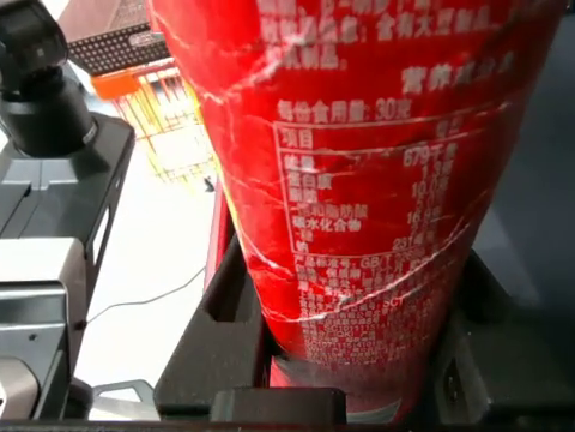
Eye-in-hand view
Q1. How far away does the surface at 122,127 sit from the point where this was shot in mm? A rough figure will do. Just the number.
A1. 524

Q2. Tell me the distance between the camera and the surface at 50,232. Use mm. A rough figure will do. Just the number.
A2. 411

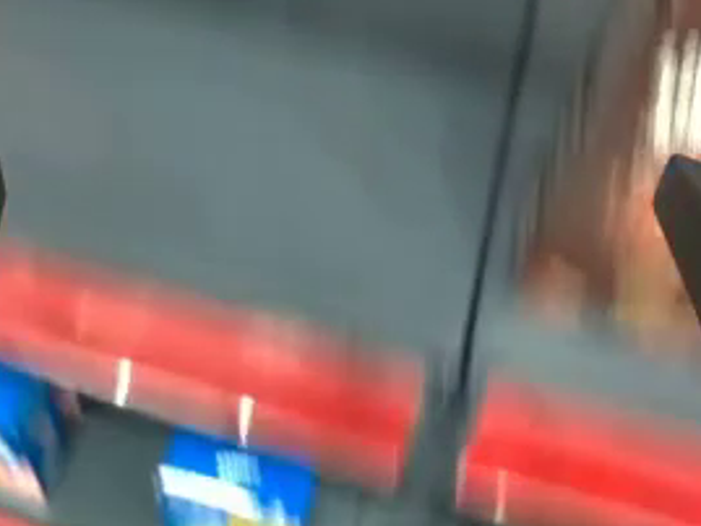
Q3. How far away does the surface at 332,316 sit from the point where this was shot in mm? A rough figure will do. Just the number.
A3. 291

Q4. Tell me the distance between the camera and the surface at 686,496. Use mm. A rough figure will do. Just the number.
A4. 286

